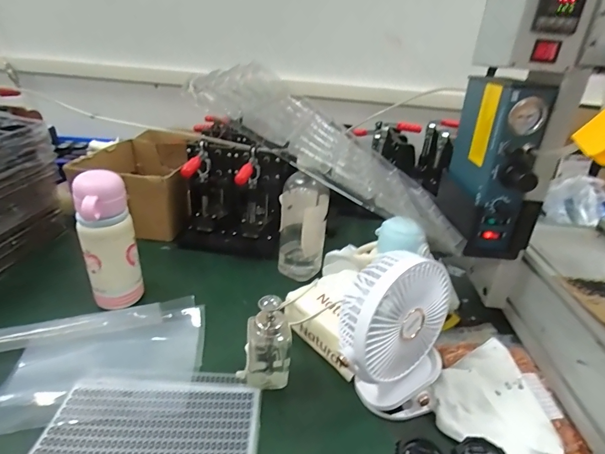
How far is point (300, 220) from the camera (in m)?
0.642
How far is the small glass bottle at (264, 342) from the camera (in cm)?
45.9
